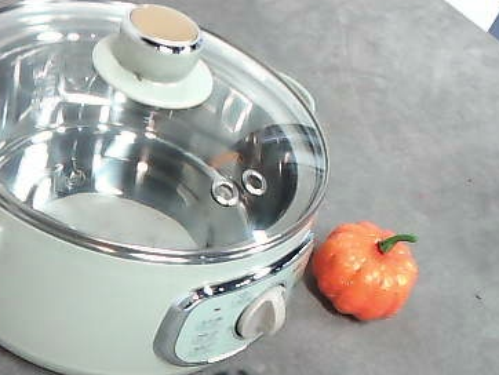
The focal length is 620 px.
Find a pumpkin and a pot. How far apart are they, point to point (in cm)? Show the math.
Pumpkin: pixel (364, 270), depth ≈ 47.9 cm
Pot: pixel (102, 279), depth ≈ 31.1 cm
Difference in the image plane ≈ 16.6 cm
Depth difference = 47.9 - 31.1 = 16.8 cm
Total distance = sqrt(difference in the image plane^2 + depth difference^2) = sqrt(16.6^2 + 16.8^2) = 23.6 cm
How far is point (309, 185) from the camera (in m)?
0.396
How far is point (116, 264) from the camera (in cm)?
30.5
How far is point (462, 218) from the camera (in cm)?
65.3
